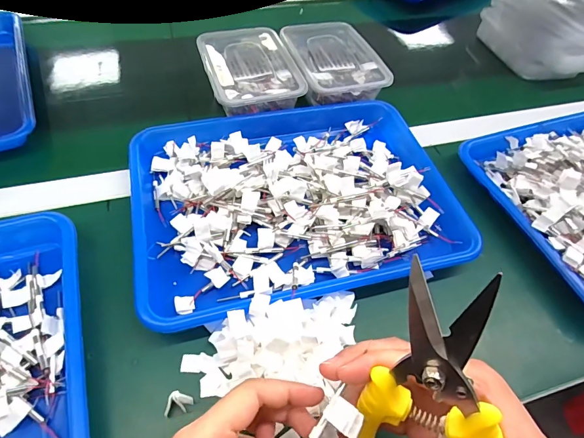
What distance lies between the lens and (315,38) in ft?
1.767

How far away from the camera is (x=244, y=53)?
498mm

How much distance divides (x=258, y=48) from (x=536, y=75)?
45.4 centimetres

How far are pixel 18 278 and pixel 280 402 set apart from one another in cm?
27.3

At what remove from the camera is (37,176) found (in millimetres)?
516

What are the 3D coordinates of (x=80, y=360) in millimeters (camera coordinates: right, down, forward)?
(-160, 106, 278)

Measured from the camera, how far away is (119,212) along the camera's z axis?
0.395m

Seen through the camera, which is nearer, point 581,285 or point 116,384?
point 116,384

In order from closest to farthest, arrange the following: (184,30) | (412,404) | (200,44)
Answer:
(412,404) < (200,44) < (184,30)

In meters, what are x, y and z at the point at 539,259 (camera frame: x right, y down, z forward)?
(0.256, 0.042, 0.382)

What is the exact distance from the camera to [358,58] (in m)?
0.514

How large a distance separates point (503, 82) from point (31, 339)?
75.2cm

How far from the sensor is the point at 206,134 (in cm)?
45.4

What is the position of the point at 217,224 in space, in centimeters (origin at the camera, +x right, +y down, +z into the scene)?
(-7.3, 0.5, 35.9)

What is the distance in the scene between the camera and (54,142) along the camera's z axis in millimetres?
508

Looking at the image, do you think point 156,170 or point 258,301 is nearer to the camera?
point 258,301

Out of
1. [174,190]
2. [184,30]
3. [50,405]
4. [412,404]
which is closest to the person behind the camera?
[412,404]

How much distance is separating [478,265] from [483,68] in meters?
0.481

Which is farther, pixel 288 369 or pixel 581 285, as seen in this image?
pixel 581 285

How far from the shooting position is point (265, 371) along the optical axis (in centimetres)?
28.7

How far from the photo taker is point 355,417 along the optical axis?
0.194 meters

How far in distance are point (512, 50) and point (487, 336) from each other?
20.34 inches

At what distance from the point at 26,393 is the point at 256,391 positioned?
193 mm
